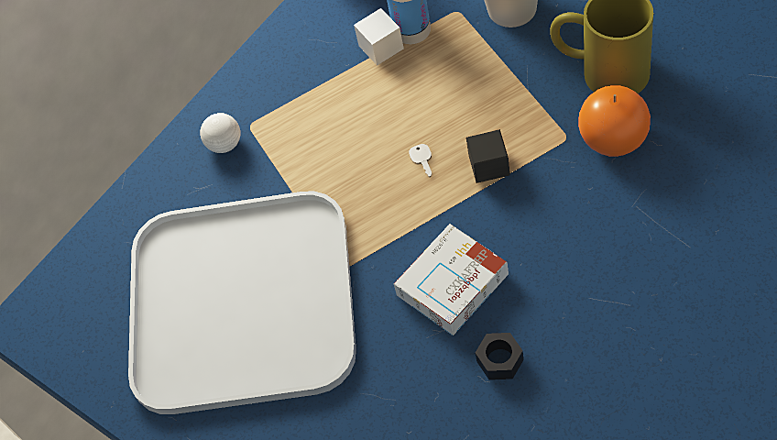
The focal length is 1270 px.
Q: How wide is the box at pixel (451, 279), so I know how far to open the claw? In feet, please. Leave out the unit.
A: 0.3
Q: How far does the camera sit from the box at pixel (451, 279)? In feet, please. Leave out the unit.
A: 4.0
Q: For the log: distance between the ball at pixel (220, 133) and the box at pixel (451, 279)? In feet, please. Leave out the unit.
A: 1.0
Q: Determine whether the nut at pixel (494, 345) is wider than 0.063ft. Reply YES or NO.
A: YES
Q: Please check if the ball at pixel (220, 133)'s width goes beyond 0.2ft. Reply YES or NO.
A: NO
